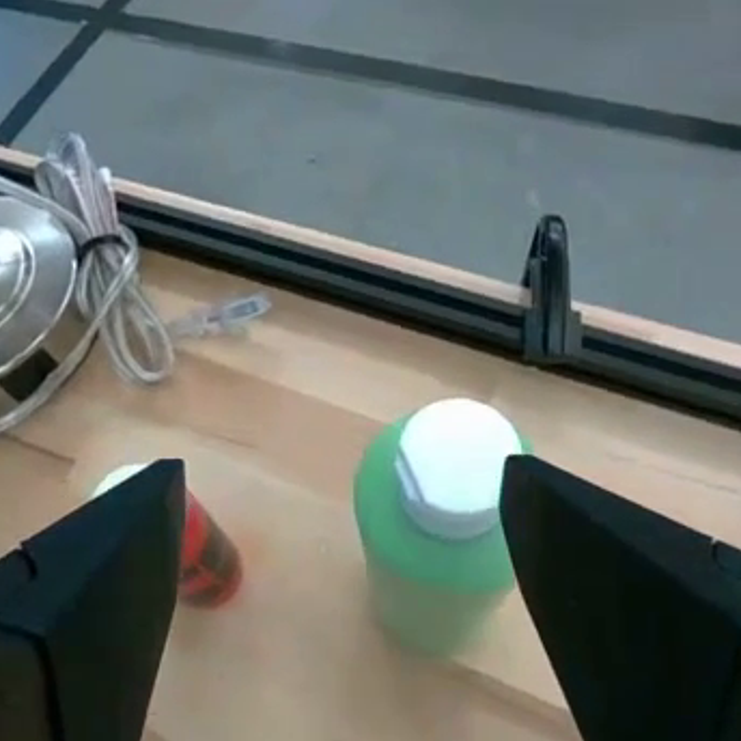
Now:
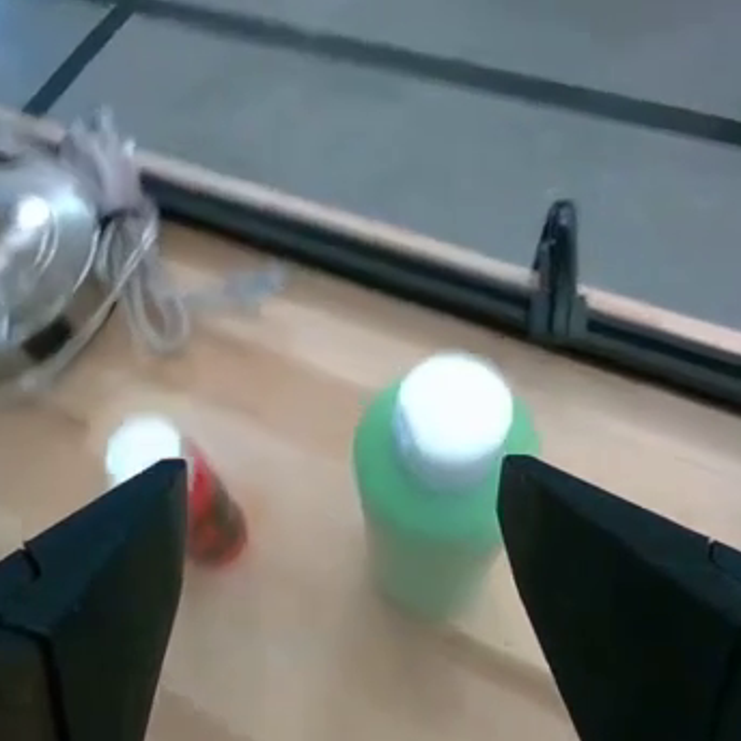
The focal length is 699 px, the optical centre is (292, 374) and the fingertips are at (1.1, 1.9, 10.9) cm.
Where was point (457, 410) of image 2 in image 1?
[455, 439]
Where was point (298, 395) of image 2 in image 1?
[290, 425]
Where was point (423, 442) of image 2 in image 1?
[422, 478]
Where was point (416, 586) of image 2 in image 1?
[421, 625]
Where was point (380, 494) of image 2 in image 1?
[380, 529]
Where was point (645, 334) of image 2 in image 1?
[641, 350]
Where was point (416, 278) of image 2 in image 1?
[407, 299]
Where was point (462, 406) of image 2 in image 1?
[459, 433]
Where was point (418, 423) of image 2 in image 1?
[415, 454]
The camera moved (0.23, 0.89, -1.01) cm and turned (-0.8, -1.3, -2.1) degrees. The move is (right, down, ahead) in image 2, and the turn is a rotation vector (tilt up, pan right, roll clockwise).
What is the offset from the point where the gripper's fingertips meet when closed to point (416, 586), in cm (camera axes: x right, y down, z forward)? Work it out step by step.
Match in image 1: (421, 625)
Lens distortion: small
Without the rotation = (421, 625) rotated by (0.8, 1.3, 2.1) degrees = (428, 620)
Shift in y = 620 − 586 = 34 px
Pixels from centre = 620 − 374 = 246 px
Depth = (focal length × move down − pixels from centre × move ahead) / shift = (699 × 0.89 − 246 × (-1.01)) / 34 = (622.11 − (-248.46)) / 34 = 870.57 / 34 = 25.6 cm
Right of the camera = (x − centre x) × depth / focal length = (416 − 292) × 25.6 / 699 = 4.5 cm
Down from the camera = (y − centre y) × depth / focal length = (586 − 374) × 25.6 / 699 = 7.8 cm
Offset = (right, down, depth) − fingertips = (4.5, 7.8, 25.6) − (1.1, 1.9, 10.9) = (3.4, 5.9, 14.7) cm
Between the fingers? no
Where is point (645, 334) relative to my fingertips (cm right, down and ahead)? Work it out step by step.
Match in image 1: (641, 350)
Lens distortion: small
Without the rotation = (641, 350) rotated by (0.8, 1.3, 2.1) degrees = (662, 353)
Shift in y = 353 − 334 = 19 px
Pixels from centre = 353 − 374 = -21 px
Depth = (focal length × move down − pixels from centre × move ahead) / shift = (699 × 0.89 − (-21) × (-1.01)) / 19 = (622.11 − 21.21) / 19 = 600.9 / 19 = 31.6 cm
Right of the camera = (x − centre x) × depth / focal length = (645 − 292) × 31.6 / 699 = 16.0 cm
Down from the camera = (y − centre y) × depth / focal length = (334 − 374) × 31.6 / 699 = -1.8 cm
Offset = (right, down, depth) − fingertips = (16.0, -1.8, 31.6) − (1.1, 1.9, 10.9) = (14.9, -3.7, 20.7) cm
Between the fingers? no
